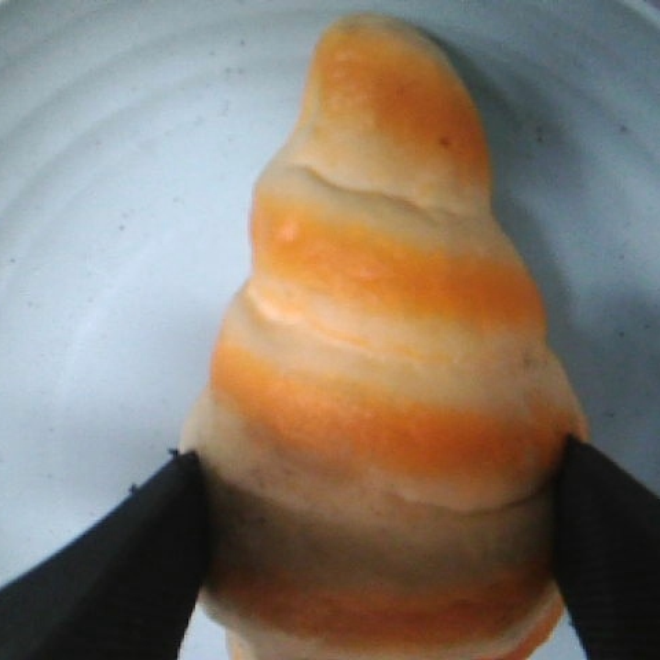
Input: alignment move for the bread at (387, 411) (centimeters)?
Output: 0.1 centimetres left and 2.4 centimetres up in the end effector's frame.
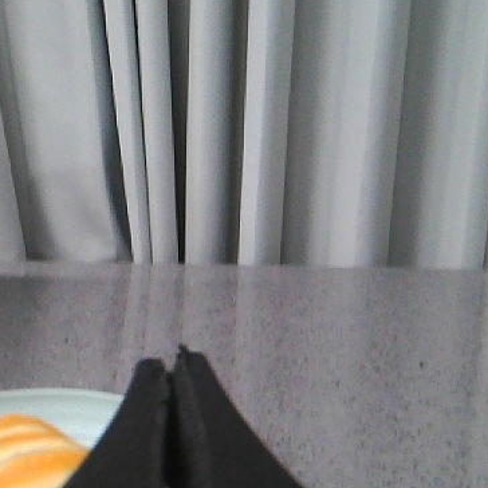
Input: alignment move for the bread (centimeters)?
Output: 5.8 centimetres left and 9.9 centimetres down in the end effector's frame.
